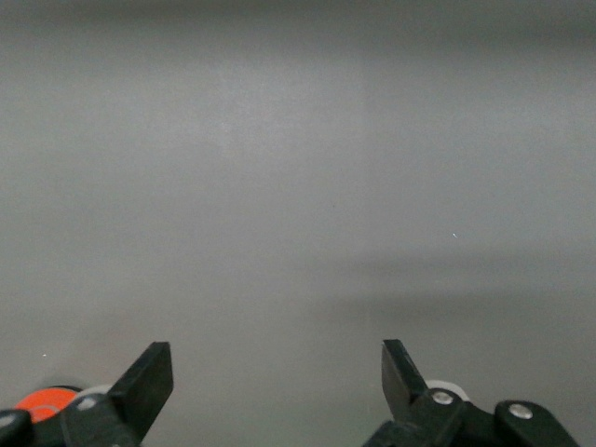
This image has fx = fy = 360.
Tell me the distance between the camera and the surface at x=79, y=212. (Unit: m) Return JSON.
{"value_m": 0.588}

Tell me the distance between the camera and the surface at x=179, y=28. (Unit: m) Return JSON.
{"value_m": 0.537}

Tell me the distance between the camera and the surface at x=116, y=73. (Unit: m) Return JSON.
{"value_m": 0.551}

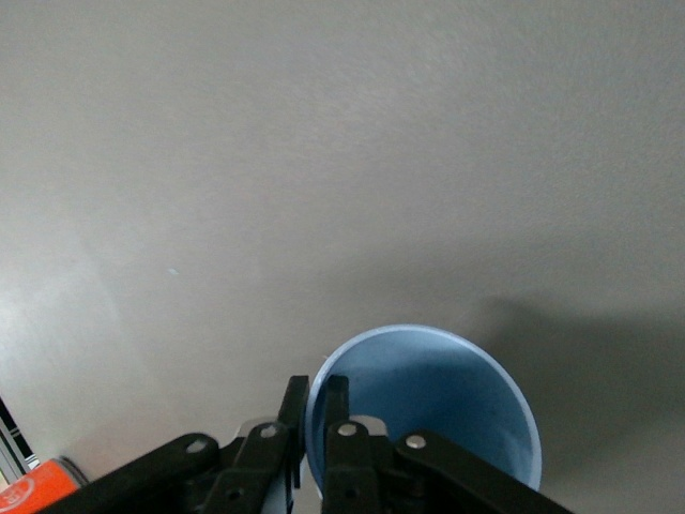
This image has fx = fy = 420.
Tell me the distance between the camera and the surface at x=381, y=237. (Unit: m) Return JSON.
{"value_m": 0.223}

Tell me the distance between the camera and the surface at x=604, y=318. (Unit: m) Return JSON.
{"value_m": 0.174}

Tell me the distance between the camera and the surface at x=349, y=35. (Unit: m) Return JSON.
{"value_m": 0.195}

